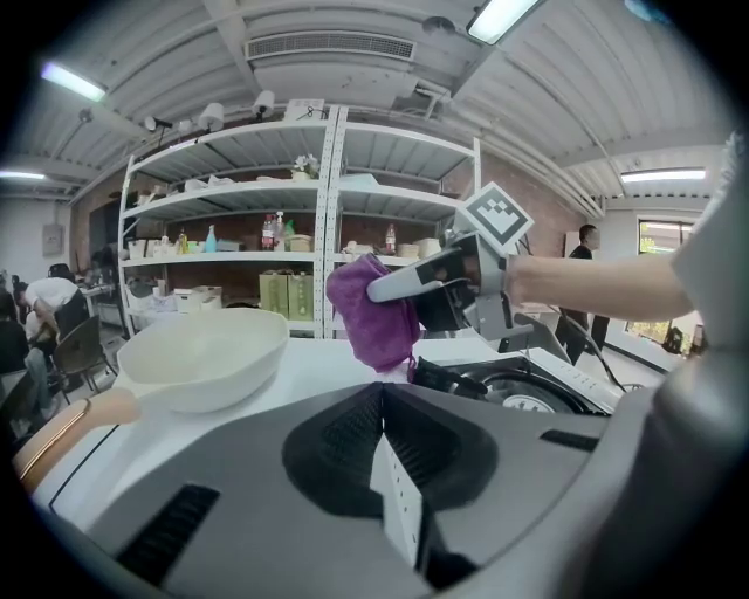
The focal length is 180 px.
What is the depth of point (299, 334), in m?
1.372
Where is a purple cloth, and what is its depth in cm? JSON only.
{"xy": [383, 331], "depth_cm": 20.0}
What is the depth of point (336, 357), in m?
0.380
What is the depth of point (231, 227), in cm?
134.1
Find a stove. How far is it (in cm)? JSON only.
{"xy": [531, 381], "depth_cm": 17.3}
